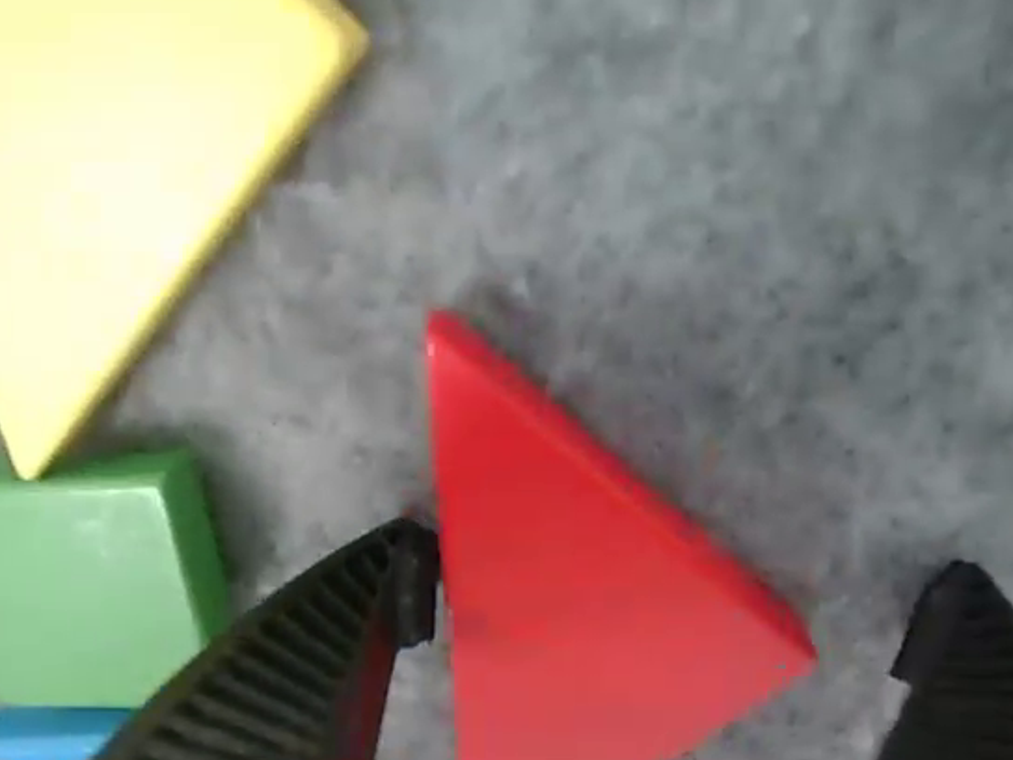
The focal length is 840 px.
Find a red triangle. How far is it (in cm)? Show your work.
Position in the image: (613, 637)
Opposite edges: (443, 582), (733, 560)
Apparent size = √((733 - 443)² + (582 - 560)²) = 291 px
True size ≈ 3.7 cm
Distance = focal length × true size / apparent size = 840 × 3.7 / 291 = 10.7 cm
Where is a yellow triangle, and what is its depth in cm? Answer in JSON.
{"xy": [97, 107], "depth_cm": 7.9}
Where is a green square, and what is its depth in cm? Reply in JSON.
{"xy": [84, 572], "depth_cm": 10.4}
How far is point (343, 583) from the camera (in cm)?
10.1
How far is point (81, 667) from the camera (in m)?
0.110
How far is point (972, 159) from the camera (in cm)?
8.6
